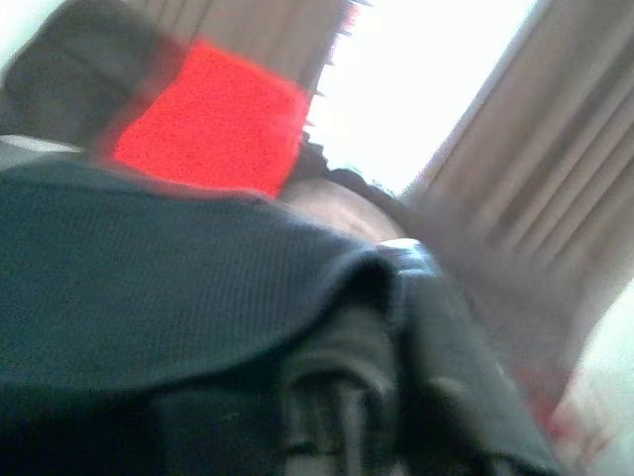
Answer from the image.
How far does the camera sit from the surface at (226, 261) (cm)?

7.2

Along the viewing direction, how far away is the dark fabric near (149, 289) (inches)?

2.8

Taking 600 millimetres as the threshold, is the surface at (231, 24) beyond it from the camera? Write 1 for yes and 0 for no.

1

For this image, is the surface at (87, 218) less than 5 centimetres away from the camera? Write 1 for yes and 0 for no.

0

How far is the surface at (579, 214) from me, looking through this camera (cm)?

112.6

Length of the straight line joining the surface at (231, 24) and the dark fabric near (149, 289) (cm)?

109.4

